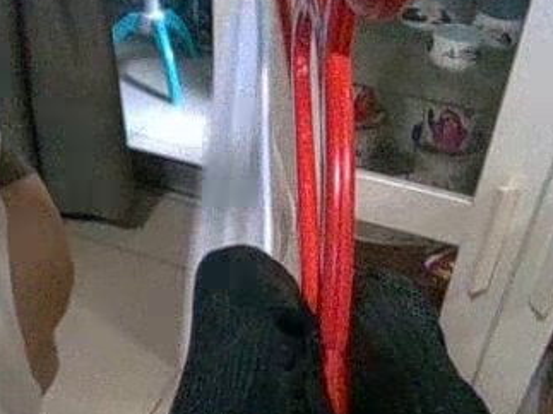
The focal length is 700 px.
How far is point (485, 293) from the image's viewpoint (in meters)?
0.759

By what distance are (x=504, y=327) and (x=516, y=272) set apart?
0.255 ft

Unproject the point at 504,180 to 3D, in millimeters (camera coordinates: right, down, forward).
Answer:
(226, -26, 697)

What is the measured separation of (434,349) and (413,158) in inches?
28.87

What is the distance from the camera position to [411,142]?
0.783 metres

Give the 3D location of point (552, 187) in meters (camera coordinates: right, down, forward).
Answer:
(0.261, -0.018, 0.665)

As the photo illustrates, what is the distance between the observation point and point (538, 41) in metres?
0.621

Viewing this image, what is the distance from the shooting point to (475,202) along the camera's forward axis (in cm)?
71.4

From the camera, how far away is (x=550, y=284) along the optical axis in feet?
2.324

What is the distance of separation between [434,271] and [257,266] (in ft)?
2.524

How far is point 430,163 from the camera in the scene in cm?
78.1

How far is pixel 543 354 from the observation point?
2.556 ft

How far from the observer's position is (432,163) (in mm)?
780

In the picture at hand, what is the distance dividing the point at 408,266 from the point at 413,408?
2.677 feet

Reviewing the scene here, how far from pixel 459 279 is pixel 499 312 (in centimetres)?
5.6

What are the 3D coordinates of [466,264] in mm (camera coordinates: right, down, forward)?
(203, 62, 749)

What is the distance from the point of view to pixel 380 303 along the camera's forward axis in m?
0.079
